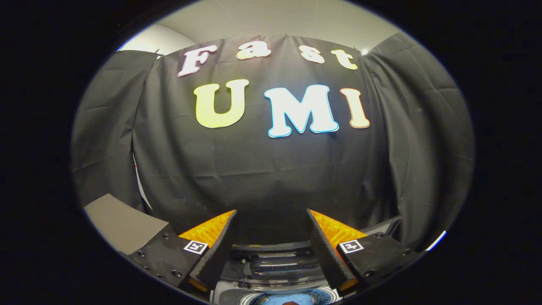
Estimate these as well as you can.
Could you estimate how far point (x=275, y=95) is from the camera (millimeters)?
645
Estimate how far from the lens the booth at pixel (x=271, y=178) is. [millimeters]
678
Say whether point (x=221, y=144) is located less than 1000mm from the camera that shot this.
Yes
